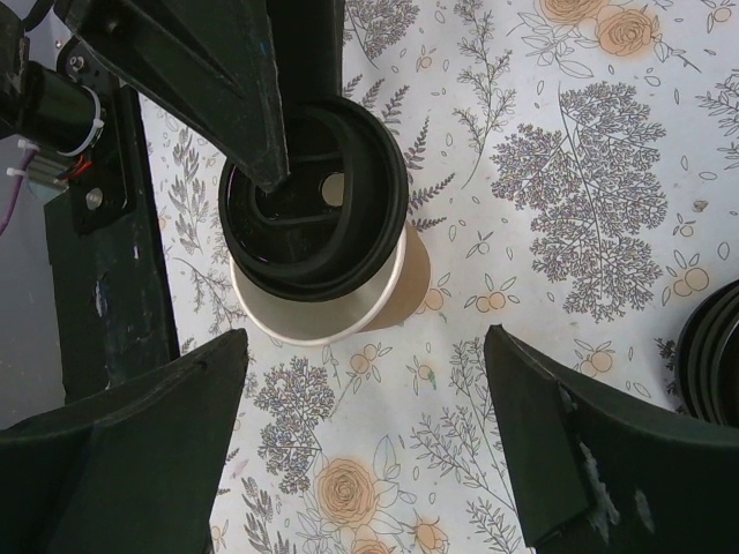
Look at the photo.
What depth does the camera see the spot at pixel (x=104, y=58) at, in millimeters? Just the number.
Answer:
147
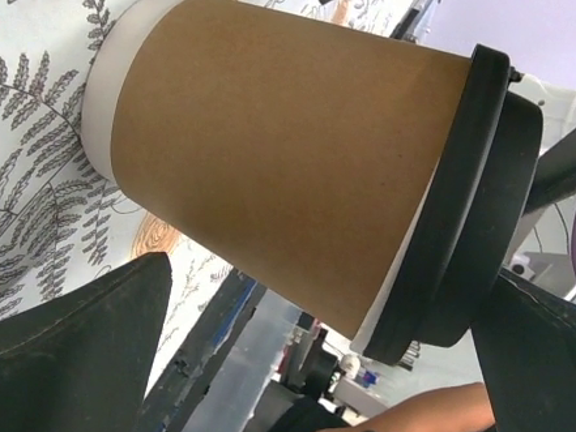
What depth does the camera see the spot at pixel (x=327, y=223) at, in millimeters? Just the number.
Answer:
109
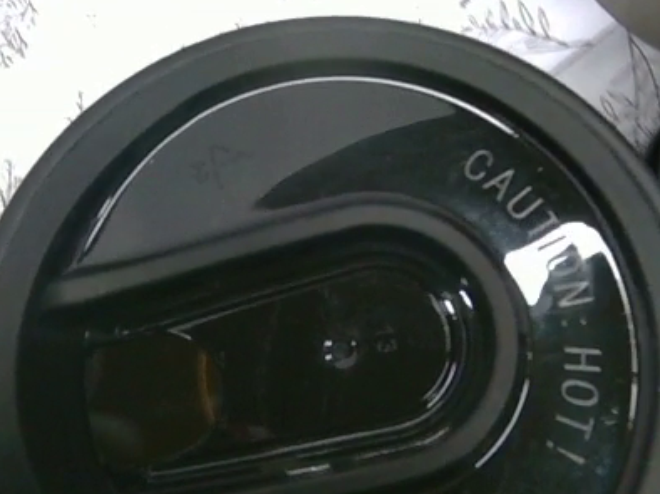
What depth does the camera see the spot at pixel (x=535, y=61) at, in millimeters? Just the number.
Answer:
185
